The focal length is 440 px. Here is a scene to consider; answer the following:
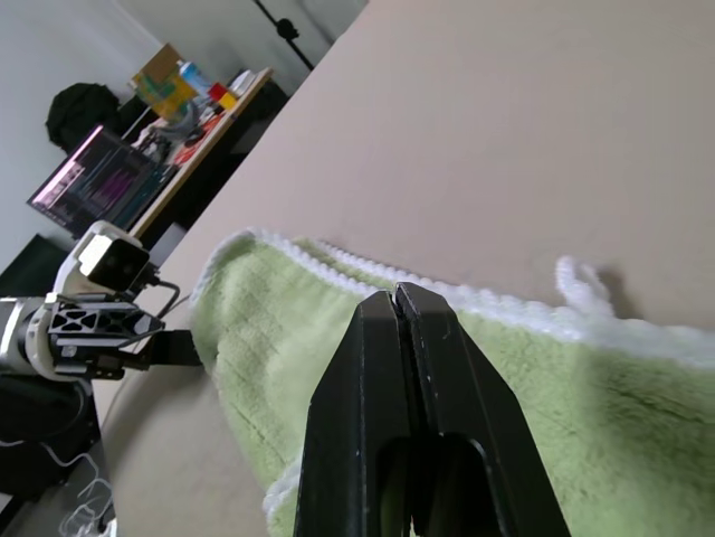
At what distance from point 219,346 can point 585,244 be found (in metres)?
0.232

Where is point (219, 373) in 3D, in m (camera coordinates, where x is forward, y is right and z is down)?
(0.288, -0.087, 0.069)

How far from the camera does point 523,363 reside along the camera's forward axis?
150mm

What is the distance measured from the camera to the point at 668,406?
0.367 feet

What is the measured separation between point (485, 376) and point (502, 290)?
0.124m

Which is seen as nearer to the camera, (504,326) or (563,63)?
(504,326)

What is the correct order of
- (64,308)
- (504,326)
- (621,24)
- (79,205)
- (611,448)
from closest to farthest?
1. (611,448)
2. (504,326)
3. (621,24)
4. (64,308)
5. (79,205)

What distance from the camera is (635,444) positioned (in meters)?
0.114

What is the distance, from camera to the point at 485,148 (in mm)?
254

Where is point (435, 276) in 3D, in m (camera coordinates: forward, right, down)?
(0.220, 0.041, 0.005)

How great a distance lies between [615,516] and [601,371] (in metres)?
0.037

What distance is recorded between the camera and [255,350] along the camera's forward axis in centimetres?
27.6

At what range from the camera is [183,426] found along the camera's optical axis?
309 mm

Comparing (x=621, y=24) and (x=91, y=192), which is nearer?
(x=621, y=24)

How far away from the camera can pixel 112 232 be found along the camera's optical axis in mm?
338

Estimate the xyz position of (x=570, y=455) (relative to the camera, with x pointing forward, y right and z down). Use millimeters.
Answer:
(124, 62, 53)

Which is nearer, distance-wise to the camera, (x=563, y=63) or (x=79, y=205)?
(x=563, y=63)

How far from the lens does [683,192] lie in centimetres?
15.9

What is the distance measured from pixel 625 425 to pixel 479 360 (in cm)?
7.7

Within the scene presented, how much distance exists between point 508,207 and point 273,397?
16.1 cm

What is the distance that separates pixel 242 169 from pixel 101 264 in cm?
30.4

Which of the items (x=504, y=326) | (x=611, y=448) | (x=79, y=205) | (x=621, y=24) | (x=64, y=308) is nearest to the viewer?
(x=611, y=448)

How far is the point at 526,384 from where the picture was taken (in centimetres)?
14.5
